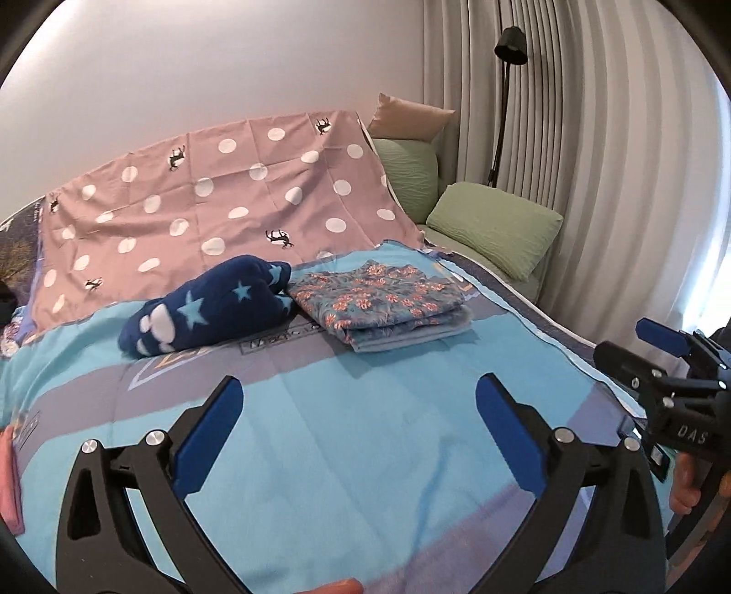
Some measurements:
Tell me which of pixel column 295, row 114 and pixel column 331, row 449 is more distant from the lens. Pixel column 295, row 114.
Depth to the blue bed cover at column 347, row 439, please. I need it in millimetres. A rough figure will do. 254 mm.
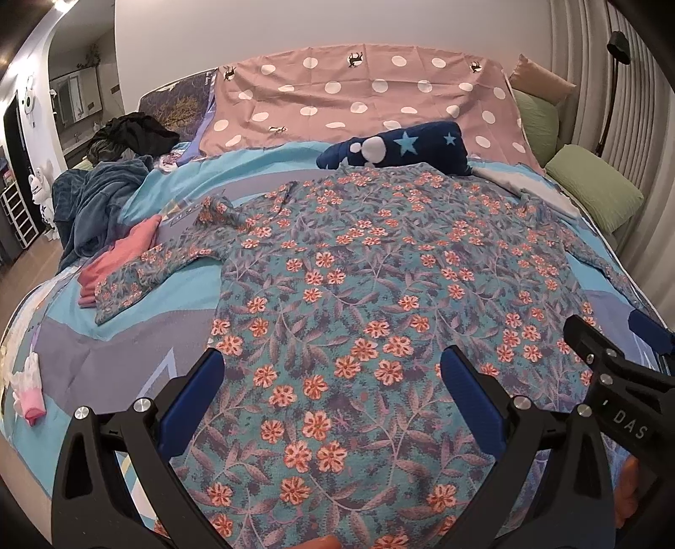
Tell me which of the pink garment at column 122, row 258 and the long-sleeved floral shirt at column 380, row 270 is more distant from the lens. The pink garment.
Depth to pixel column 150, row 370, please. I need it in millimetres. A rough figure will do. 190 mm.
